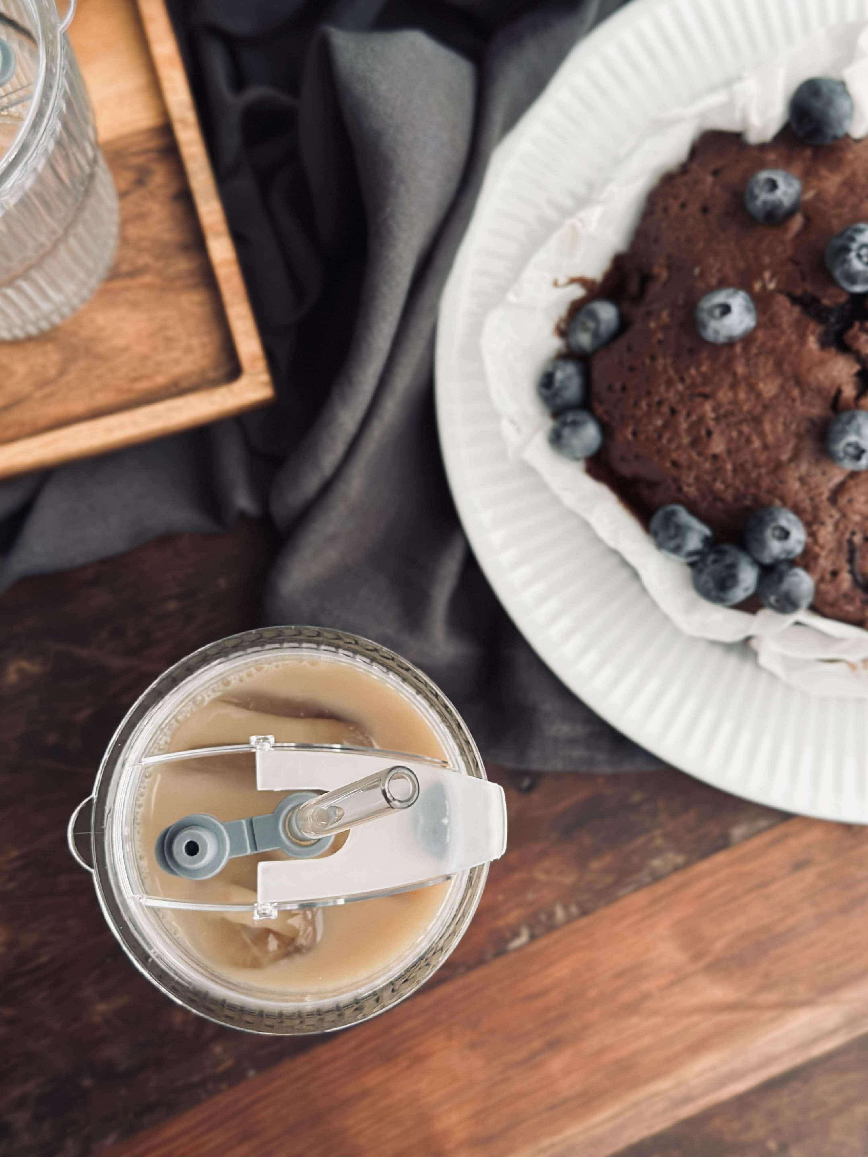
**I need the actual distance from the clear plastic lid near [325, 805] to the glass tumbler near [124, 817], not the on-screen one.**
5.0 cm

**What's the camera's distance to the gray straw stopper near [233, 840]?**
29.9 cm

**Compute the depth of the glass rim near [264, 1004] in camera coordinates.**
31.5 cm

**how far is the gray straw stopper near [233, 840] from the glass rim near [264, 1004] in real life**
4.2 cm

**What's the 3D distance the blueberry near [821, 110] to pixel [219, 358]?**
15.5 cm

